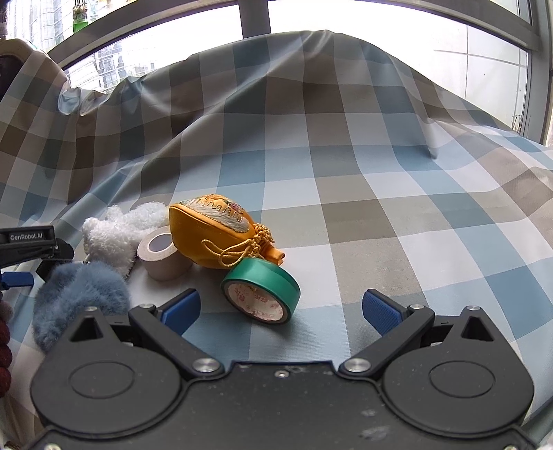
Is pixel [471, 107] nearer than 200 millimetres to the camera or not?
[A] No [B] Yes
[A]
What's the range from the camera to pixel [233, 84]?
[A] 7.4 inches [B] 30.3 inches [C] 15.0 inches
[C]
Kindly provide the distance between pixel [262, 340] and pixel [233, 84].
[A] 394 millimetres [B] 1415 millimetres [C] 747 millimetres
[A]
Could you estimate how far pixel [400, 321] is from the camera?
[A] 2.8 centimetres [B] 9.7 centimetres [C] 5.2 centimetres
[B]
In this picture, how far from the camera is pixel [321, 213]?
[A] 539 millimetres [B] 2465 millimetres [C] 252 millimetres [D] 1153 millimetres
[C]
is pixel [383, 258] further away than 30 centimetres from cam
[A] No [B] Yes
[A]
